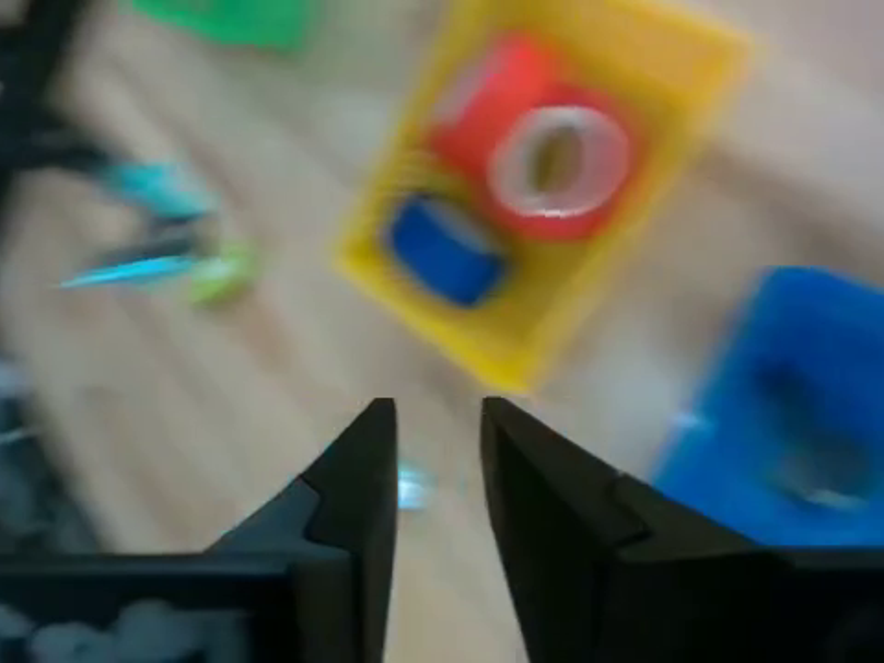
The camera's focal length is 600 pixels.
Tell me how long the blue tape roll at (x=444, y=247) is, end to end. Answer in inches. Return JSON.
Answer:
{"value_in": 2.2}
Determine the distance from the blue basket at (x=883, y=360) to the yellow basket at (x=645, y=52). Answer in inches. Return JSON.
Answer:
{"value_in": 5.9}
